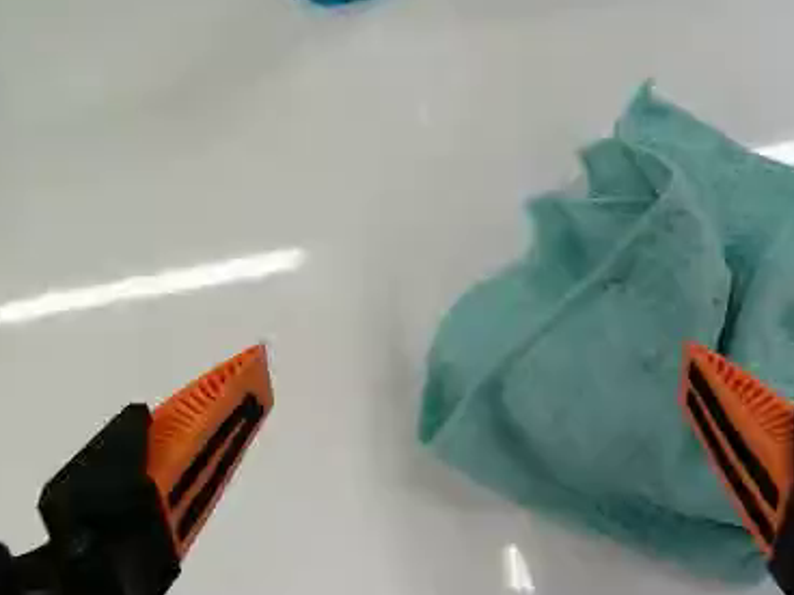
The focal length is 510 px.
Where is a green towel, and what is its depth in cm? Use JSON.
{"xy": [687, 236], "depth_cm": 21.8}
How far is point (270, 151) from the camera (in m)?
0.34
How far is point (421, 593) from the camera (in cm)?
23.6
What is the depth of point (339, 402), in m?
0.27
